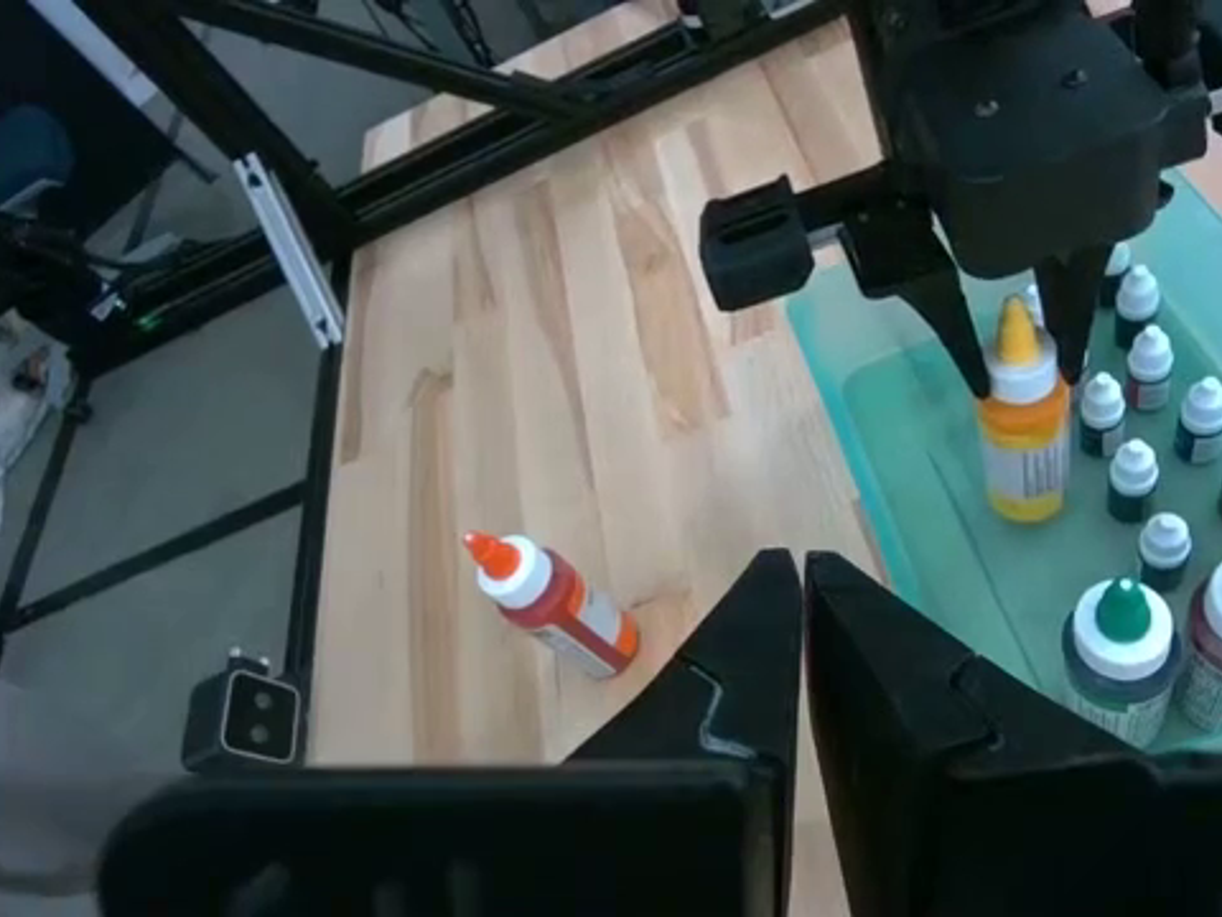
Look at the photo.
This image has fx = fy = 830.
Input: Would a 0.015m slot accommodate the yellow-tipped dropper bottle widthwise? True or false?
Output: False.
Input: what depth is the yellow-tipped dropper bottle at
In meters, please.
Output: Around 0.313m.
